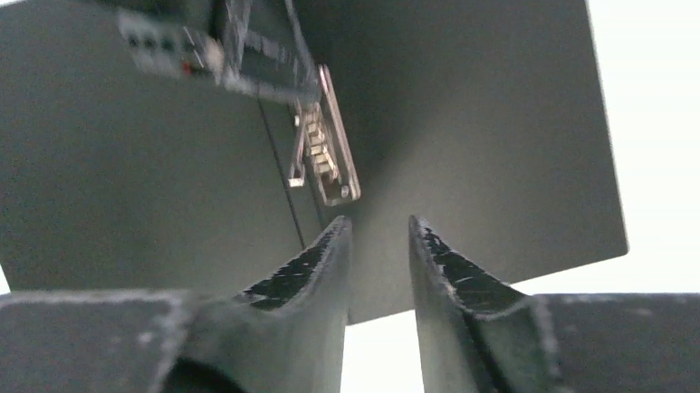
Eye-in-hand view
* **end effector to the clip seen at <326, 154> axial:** 11.9 cm
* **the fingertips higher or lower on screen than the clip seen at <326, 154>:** lower
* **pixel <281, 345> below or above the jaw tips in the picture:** below
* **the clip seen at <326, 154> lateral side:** left
